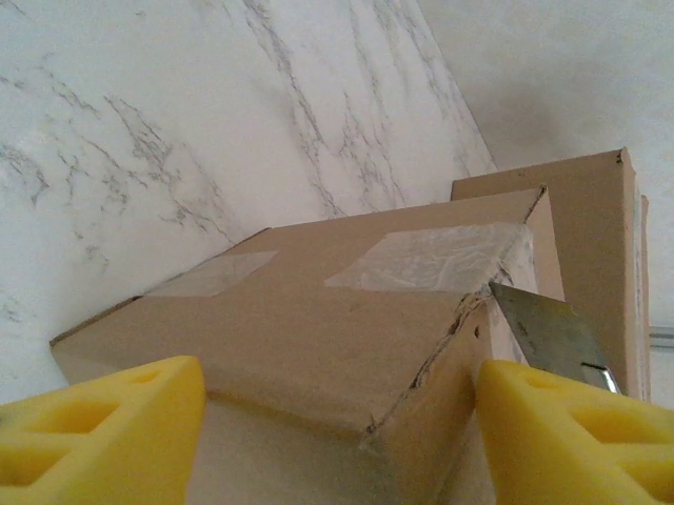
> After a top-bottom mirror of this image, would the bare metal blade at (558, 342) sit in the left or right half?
right
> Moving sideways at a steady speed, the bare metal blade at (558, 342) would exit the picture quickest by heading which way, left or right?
right
